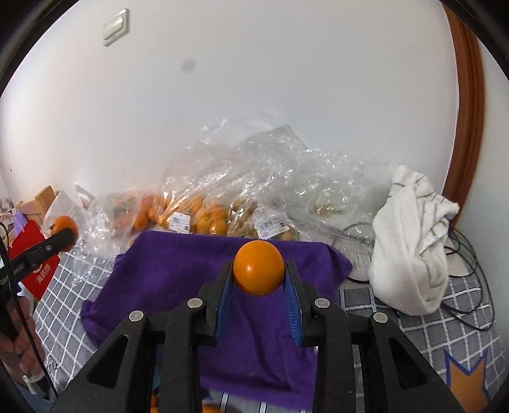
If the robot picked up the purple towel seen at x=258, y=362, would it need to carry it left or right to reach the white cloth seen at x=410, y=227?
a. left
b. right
b
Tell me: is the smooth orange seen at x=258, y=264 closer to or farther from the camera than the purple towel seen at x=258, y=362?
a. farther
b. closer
b
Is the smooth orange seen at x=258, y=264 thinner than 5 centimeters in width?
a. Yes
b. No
a
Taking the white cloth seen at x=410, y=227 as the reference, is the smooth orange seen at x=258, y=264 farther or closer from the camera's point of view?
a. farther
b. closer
b
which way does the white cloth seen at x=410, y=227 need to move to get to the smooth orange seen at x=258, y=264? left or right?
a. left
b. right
a
